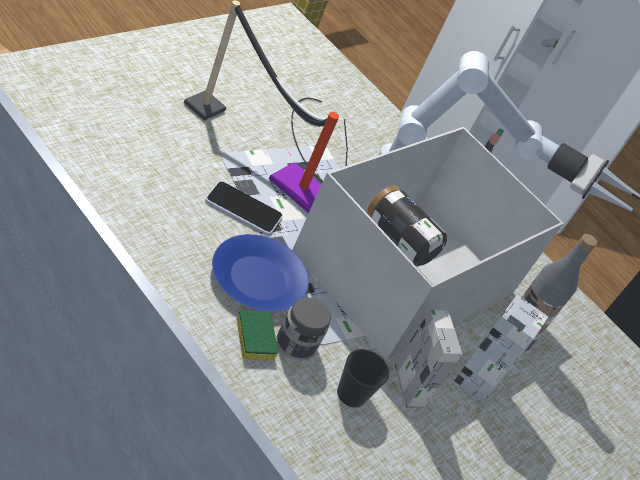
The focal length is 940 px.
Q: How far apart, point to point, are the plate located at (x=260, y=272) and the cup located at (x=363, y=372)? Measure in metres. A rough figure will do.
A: Approx. 0.3 m.
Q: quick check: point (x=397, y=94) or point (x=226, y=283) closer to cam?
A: Point (x=226, y=283).
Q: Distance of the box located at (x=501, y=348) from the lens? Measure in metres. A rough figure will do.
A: Approx. 1.7 m.
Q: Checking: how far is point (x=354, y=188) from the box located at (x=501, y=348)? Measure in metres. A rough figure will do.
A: Approx. 0.4 m.
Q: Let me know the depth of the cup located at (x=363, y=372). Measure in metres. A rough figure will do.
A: Approx. 1.7 m.
